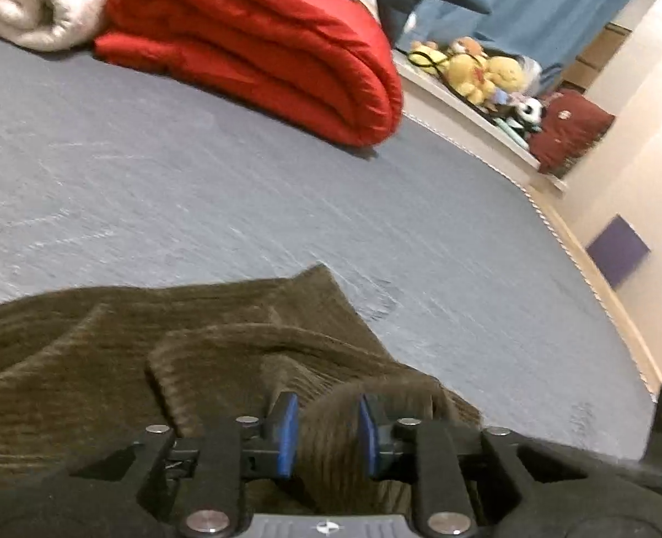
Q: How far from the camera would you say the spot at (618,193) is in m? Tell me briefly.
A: About 1.451 meters.
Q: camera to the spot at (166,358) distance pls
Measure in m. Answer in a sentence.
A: It's about 0.240 meters away.
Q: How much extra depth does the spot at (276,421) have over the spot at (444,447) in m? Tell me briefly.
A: Just about 0.024 meters.
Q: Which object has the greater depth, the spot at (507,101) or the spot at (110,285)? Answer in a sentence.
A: The spot at (507,101) is deeper.
